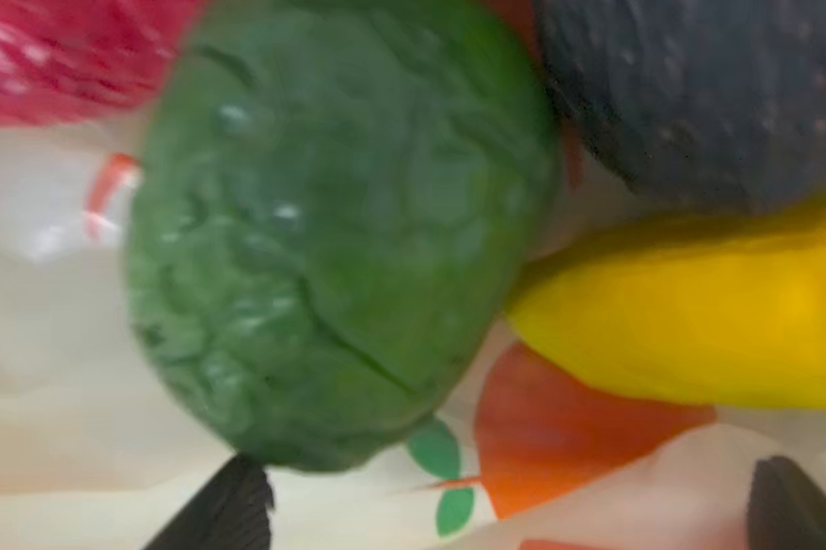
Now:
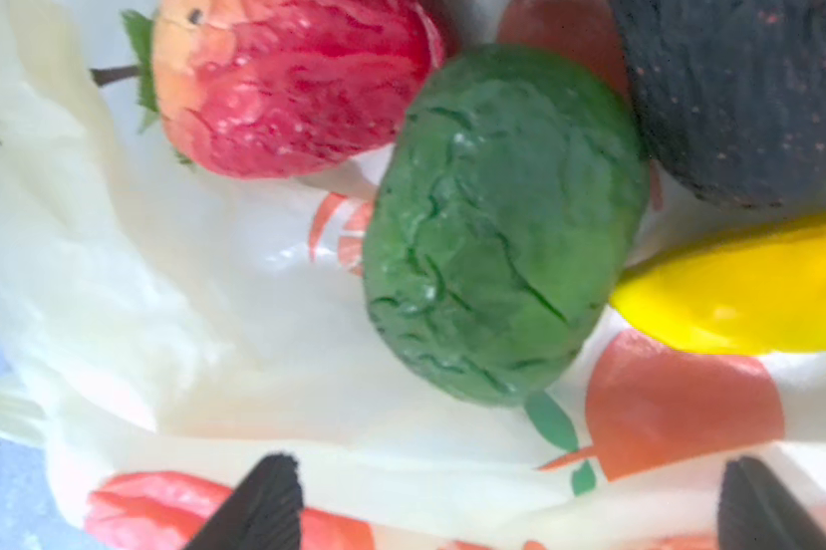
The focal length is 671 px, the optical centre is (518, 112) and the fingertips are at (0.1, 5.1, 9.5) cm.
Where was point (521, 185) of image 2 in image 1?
[329, 191]
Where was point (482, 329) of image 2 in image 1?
[276, 394]
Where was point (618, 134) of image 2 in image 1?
[505, 103]
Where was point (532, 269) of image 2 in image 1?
[347, 319]
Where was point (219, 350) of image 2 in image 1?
out of view
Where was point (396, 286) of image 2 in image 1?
[152, 317]
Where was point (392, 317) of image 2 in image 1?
[153, 356]
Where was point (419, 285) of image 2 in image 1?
[180, 324]
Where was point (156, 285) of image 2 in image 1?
out of view
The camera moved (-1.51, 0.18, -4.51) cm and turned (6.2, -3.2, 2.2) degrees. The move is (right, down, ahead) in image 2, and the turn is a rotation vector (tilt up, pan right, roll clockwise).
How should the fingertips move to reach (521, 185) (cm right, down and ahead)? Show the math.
Match in image 1: (329, 191)
Lens distortion: small
Corrected for the turn = (329, 191) rotated by (-6.2, 3.2, -2.2) degrees = (370, 271)
Parallax in x = 370 − 521 = -151 px
Pixels from centre = 370 − 518 = -148 px
Depth = (focal length × move right − pixels from centre × move ahead) ÷ parallax = (671 × (-1.51) − (-148) × (-4.51)) ÷ (-151) = (-1013.21 − 667.48) ÷ (-151) = -1680.69 ÷ (-151) = 11.1 cm
Right of the camera = (x − centre x) × depth ÷ focal length = (521 − 518) × 11.1 ÷ 671 = 0.0 cm
Down from the camera = (y − centre y) × depth ÷ focal length = (185 − 112) × 11.1 ÷ 671 = 1.2 cm
From the fingertips = (right, down, depth) − fingertips = (0.0, 1.2, 11.1) − (0.1, 5.1, 9.5) = (-0.1, -3.9, 1.6) cm
Would closing now pinch that exact spot? no
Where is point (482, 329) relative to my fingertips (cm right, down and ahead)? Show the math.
Match in image 1: (276, 394)
Lens distortion: small
Corrected for the turn = (276, 394) rotated by (-6.2, 3.2, -2.2) degrees = (319, 487)
Parallax in x = 319 − 482 = -163 px
Pixels from centre = 319 − 518 = -199 px
Depth = (focal length × move right − pixels from centre × move ahead) ÷ parallax = (671 × (-1.51) − (-199) × (-4.51)) ÷ (-163) = (-1013.21 − 897.49) ÷ (-163) = -1910.7 ÷ (-163) = 11.7 cm
Right of the camera ≈ -0.6 cm
Down from the camera ≈ 3.5 cm
From the fingertips = (right, down, depth) − fingertips = (-0.6, 3.5, 11.7) − (0.1, 5.1, 9.5) = (-0.7, -1.6, 2.2) cm
Would closing now pinch that exact spot? no
